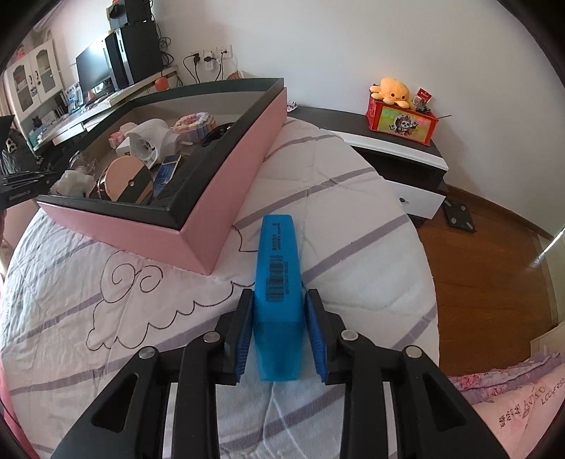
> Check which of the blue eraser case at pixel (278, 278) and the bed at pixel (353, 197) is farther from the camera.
the bed
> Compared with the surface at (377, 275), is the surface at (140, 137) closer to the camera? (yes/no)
no
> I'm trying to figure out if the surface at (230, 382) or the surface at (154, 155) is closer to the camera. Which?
the surface at (230, 382)
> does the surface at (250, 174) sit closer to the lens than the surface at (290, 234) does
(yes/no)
no
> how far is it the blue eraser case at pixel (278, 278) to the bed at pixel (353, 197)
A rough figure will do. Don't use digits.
nine centimetres
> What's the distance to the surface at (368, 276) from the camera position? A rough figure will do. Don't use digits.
twelve centimetres
